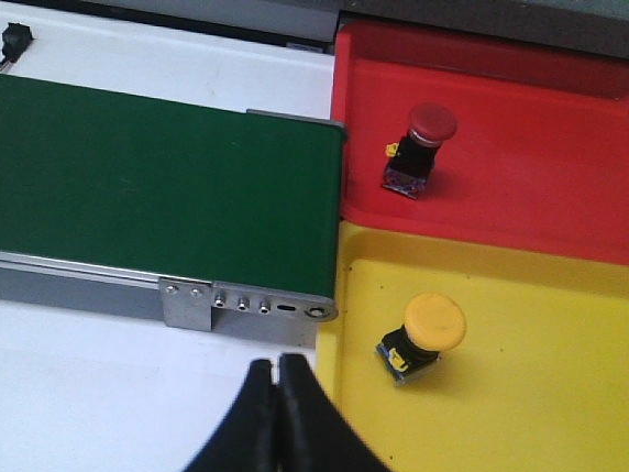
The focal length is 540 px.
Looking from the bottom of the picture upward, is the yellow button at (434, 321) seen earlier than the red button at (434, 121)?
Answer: Yes.
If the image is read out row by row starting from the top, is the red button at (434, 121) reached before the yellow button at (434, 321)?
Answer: Yes.
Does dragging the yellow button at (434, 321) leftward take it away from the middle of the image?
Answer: No.
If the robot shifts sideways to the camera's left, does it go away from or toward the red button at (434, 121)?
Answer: Away from.
